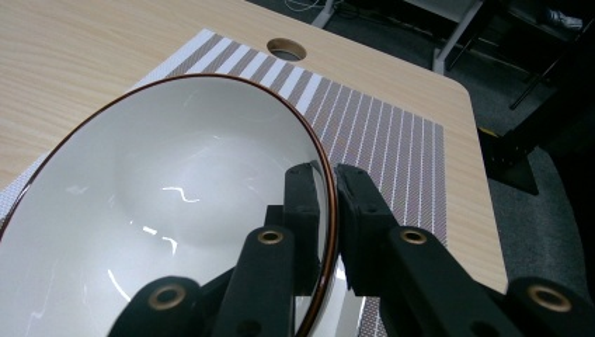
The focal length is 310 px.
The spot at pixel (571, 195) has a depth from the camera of 1.30 meters.
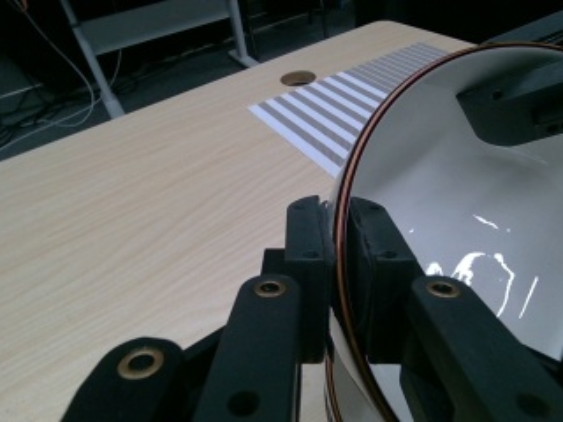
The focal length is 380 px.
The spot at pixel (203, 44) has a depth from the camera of 2.39 meters.
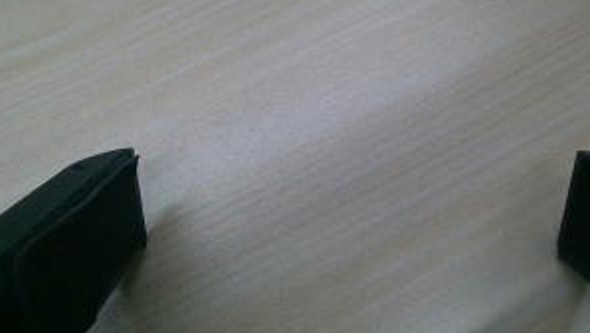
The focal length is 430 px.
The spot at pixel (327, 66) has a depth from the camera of 0.12 meters.
